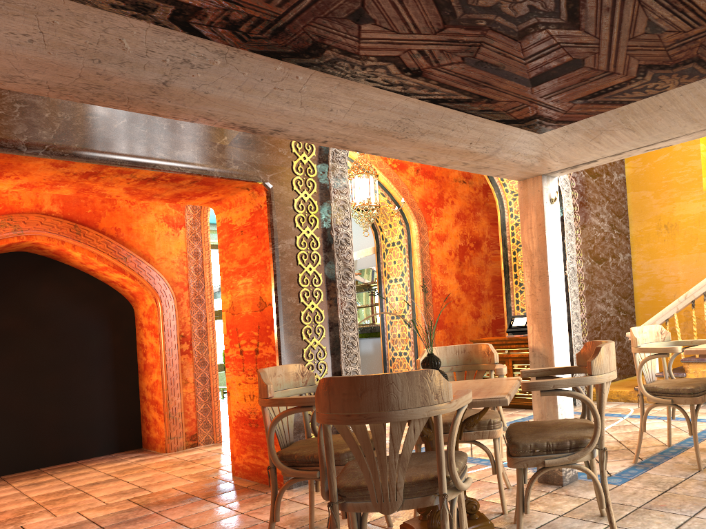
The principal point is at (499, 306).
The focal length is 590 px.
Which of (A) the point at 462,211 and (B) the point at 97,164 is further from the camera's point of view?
(A) the point at 462,211

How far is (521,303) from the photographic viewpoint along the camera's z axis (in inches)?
352

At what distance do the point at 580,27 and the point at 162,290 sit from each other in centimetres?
679

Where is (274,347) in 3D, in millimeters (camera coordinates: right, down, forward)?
(-1958, 365, 5232)

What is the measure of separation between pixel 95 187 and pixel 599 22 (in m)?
4.46

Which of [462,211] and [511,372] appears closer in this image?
[511,372]

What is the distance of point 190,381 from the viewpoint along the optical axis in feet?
25.1

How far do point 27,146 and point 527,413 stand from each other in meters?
6.05

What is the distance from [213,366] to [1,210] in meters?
2.85

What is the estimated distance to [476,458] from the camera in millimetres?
5765

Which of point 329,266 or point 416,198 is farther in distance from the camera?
point 416,198

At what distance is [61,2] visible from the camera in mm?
1975

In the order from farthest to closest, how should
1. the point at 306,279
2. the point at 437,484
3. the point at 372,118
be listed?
the point at 306,279, the point at 372,118, the point at 437,484

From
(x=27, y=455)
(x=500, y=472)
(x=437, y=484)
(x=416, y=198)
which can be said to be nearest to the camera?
(x=437, y=484)

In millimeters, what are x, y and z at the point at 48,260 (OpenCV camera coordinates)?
(-5519, -575, 7254)

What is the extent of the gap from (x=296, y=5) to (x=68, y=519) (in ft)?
15.7

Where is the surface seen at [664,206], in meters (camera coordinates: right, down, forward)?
(2.74, -1.63, 9.53)

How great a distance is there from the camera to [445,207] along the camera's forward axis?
36.8 ft

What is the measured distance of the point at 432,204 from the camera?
10984 millimetres

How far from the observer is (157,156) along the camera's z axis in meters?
4.54

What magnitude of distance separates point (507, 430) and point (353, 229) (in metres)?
10.0

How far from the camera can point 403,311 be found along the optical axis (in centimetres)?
1083

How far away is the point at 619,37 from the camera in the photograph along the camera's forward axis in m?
2.58
